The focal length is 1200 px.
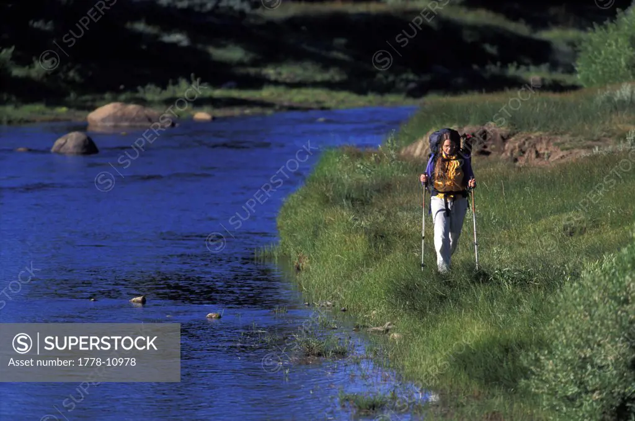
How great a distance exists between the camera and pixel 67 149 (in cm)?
3453

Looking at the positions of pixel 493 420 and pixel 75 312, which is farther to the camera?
pixel 75 312

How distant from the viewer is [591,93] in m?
29.5

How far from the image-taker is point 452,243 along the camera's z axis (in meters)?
13.6

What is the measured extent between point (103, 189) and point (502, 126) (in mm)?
9023

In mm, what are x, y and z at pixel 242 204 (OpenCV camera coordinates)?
(-1529, -114, 24562)

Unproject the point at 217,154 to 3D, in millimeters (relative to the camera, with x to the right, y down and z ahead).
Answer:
(-2877, -1631, 34688)

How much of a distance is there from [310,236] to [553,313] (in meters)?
8.16

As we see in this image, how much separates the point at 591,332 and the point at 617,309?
297mm

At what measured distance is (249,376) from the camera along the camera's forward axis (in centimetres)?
1176

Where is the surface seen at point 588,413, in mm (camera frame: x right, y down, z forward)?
(2086, 1564, 9227)

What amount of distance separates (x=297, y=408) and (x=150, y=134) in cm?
3085

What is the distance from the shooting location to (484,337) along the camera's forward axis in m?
11.3

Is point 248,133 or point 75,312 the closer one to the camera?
point 75,312

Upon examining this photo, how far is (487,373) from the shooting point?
1087 centimetres

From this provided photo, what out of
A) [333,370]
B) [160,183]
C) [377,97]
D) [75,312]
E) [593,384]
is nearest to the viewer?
[593,384]

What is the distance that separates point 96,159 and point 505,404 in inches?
959

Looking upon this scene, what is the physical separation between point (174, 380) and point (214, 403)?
0.98 m

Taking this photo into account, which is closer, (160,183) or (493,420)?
(493,420)

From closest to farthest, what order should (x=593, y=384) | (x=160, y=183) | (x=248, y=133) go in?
(x=593, y=384) < (x=160, y=183) < (x=248, y=133)

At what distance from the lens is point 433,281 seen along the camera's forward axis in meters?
13.5

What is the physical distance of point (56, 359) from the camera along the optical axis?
12.6 metres

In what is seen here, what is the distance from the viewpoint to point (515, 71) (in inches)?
2800
